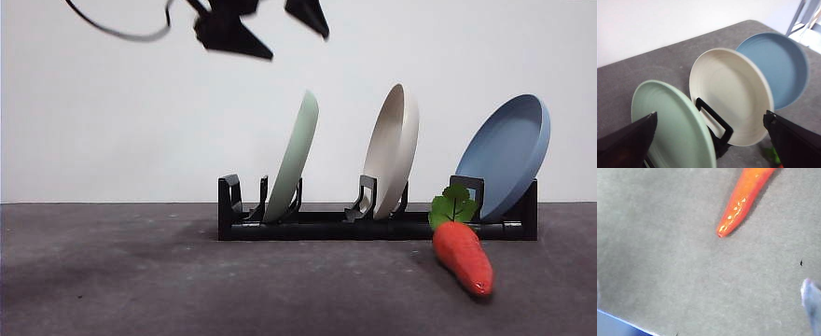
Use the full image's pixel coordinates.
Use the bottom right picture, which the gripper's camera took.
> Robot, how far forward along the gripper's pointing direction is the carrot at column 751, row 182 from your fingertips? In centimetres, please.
23.5
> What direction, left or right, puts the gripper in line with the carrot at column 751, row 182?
right
